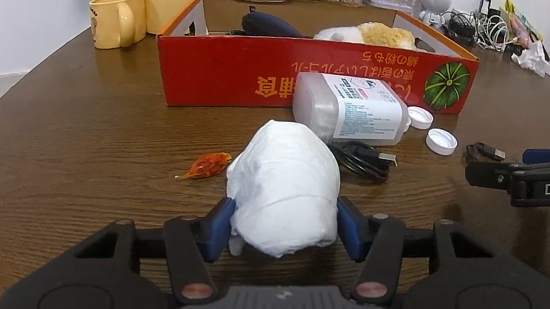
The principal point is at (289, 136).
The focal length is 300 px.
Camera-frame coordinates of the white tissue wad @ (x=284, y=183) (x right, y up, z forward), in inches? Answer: (0.0, -0.9, 5.0)
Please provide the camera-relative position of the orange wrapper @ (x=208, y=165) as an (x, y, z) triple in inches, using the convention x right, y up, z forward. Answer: (-2.0, -0.9, 7.7)
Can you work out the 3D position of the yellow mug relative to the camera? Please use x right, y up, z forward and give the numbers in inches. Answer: (-9.9, 6.7, 14.6)
